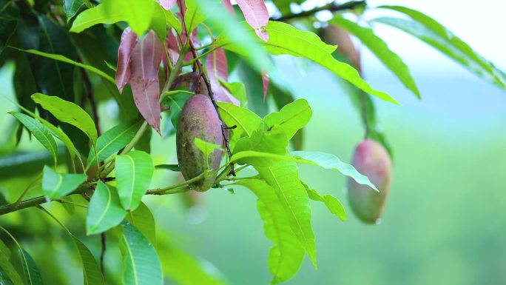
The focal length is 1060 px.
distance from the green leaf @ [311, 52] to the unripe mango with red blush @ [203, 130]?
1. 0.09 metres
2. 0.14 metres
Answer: 2.
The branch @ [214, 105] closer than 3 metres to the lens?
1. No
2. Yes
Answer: 2.
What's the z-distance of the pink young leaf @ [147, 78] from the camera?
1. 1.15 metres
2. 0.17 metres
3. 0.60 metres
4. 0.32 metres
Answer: 1.
